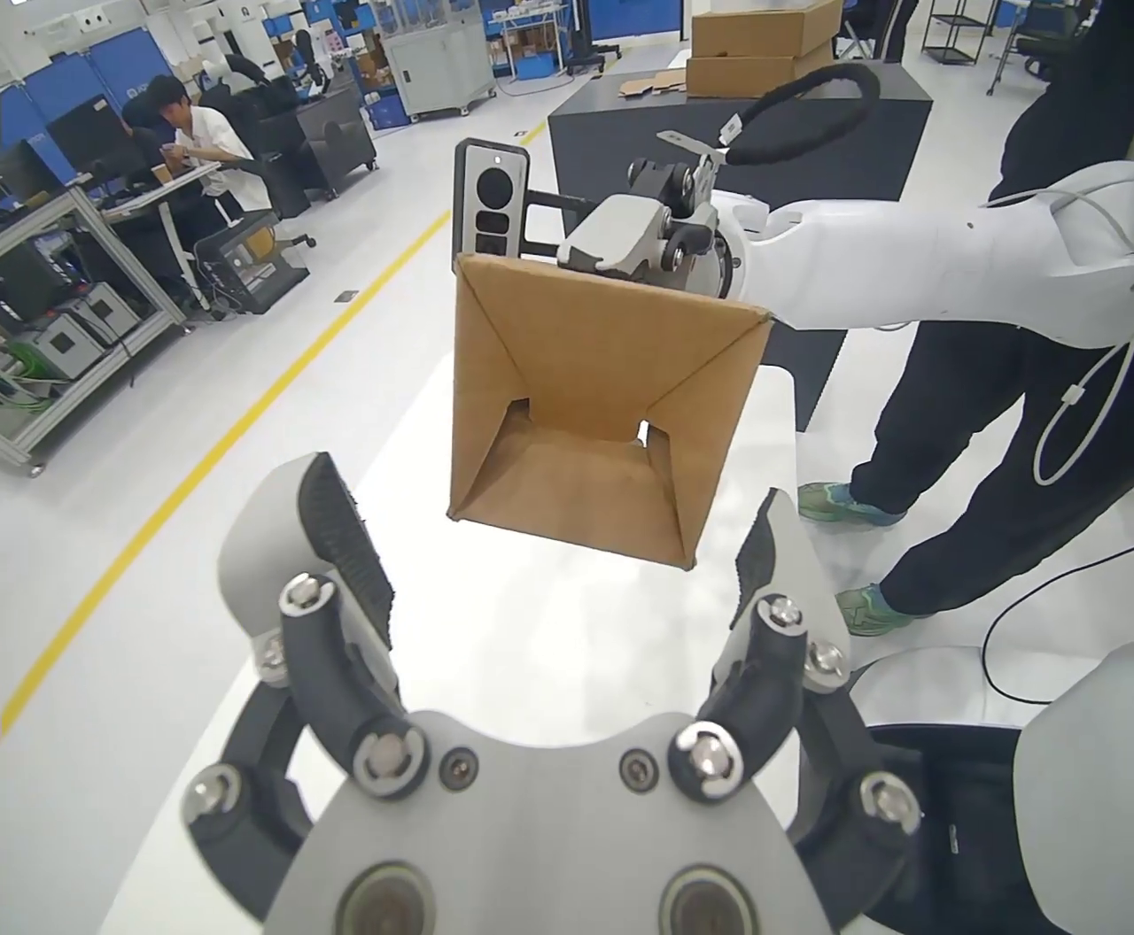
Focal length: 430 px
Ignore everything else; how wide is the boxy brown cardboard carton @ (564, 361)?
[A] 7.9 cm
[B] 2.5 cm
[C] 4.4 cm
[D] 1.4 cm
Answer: A
